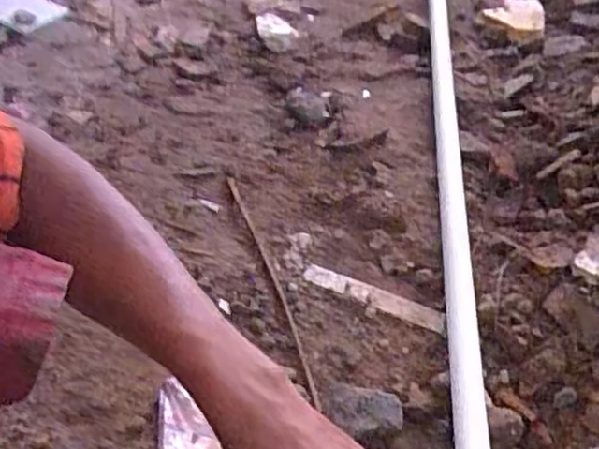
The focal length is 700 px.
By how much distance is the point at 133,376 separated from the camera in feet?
2.40

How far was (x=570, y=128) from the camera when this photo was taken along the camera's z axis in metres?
1.01

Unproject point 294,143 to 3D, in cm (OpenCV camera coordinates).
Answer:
(-0.8, -11.9, 102.9)

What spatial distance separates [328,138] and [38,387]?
541mm

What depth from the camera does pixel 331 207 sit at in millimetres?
941

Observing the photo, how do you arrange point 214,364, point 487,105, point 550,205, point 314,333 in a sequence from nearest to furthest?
point 214,364
point 314,333
point 550,205
point 487,105

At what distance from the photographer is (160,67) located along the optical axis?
118.1 centimetres

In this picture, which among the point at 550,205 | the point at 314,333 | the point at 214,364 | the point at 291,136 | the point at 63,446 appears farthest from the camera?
the point at 291,136

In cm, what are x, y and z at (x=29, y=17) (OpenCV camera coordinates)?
(-47.7, -36.5, 123.0)

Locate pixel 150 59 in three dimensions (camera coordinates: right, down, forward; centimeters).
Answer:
(-25.7, -28.4, 120.0)

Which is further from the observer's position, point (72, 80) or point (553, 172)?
point (72, 80)

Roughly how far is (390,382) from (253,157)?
15.99 inches

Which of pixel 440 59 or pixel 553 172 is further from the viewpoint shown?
pixel 440 59

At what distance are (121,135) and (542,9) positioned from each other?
0.88 meters

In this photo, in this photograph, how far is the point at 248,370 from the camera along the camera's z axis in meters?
0.37

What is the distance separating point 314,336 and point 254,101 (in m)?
0.47

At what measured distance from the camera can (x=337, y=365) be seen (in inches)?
29.95

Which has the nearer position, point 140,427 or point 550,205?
point 140,427

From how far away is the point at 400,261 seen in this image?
853 mm

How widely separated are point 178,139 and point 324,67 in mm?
298

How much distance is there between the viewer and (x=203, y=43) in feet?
4.04

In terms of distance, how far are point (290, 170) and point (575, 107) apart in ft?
1.48

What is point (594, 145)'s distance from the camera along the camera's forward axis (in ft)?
3.08
